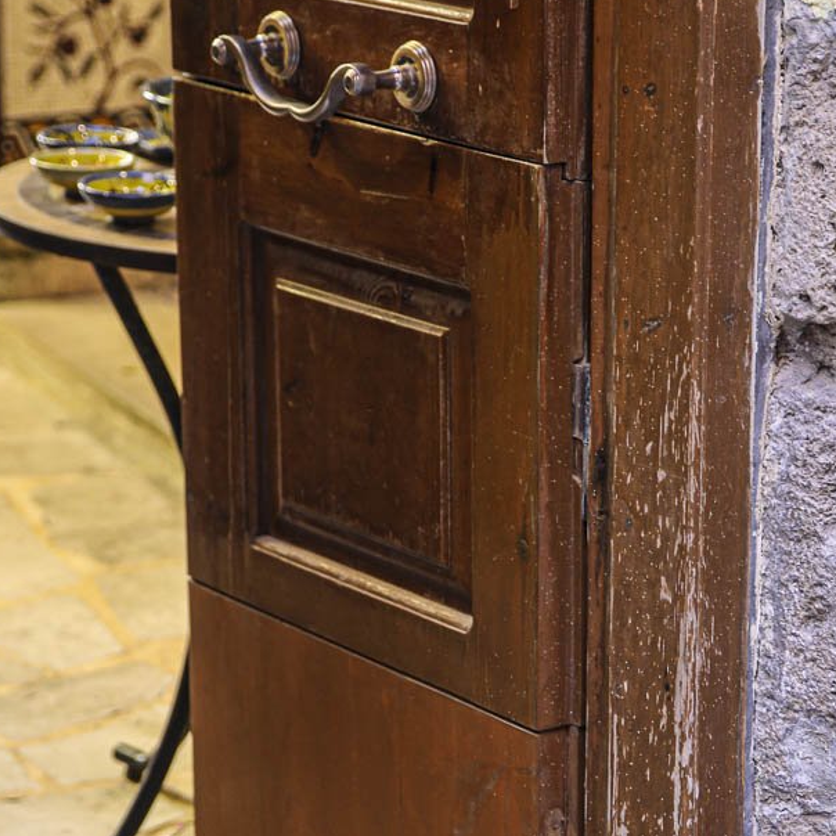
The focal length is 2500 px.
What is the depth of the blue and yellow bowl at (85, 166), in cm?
451.2
